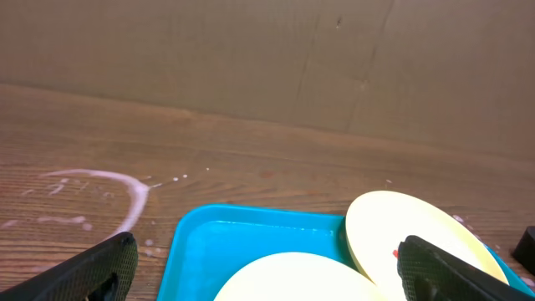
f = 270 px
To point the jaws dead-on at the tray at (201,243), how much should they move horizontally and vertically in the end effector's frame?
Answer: left by 7.2 centimetres / down by 14.7 centimetres
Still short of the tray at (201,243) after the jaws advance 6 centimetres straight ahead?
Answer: yes
